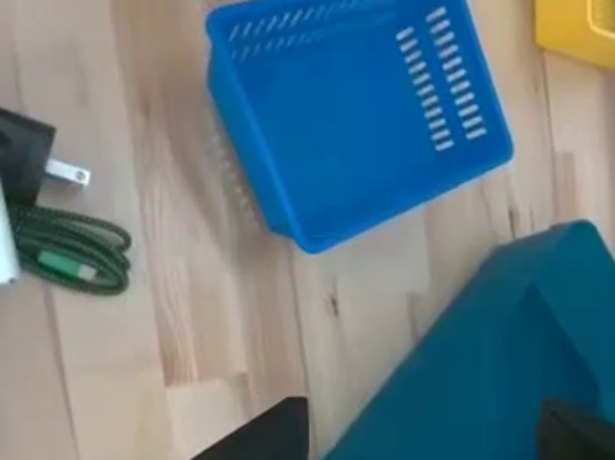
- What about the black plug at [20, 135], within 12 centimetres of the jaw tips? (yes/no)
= no
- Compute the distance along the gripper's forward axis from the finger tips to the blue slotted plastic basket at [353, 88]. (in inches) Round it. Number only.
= 11
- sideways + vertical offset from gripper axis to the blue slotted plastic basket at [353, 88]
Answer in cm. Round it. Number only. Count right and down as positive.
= (-2, -6)
